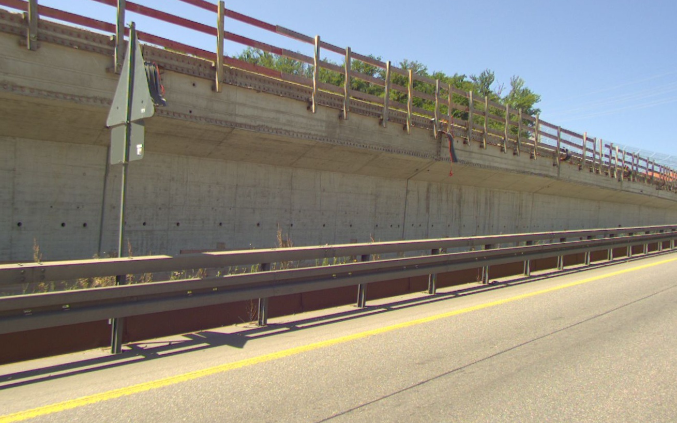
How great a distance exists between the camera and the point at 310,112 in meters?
11.9

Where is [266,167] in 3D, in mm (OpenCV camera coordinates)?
(-1771, -1034, 12328)

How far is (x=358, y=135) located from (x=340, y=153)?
634 millimetres

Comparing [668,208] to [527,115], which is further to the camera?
[668,208]

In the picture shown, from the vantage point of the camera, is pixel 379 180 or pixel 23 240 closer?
pixel 23 240

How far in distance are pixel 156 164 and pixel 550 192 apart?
67.8 ft

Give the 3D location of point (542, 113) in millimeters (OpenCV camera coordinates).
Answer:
(7874, -3691, 21269)

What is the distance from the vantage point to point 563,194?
88.2ft

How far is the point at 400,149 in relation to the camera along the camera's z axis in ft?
48.1

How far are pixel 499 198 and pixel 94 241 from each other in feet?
54.8

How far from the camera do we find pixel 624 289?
10.3 meters

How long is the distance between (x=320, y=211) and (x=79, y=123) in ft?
22.5

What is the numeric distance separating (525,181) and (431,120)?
825 centimetres

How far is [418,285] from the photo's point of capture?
1047 cm

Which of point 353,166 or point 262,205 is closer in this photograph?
point 262,205

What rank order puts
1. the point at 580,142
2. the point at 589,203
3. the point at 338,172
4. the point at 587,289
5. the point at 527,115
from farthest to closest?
the point at 589,203 → the point at 580,142 → the point at 527,115 → the point at 338,172 → the point at 587,289

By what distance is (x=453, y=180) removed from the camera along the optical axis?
737 inches

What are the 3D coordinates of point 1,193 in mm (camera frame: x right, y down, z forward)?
(-5670, -300, 8003)

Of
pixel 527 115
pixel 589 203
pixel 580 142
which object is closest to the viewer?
pixel 527 115

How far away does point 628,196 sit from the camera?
113ft

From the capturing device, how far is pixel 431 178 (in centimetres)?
1761

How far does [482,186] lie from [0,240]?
663 inches

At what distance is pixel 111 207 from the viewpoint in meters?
9.44
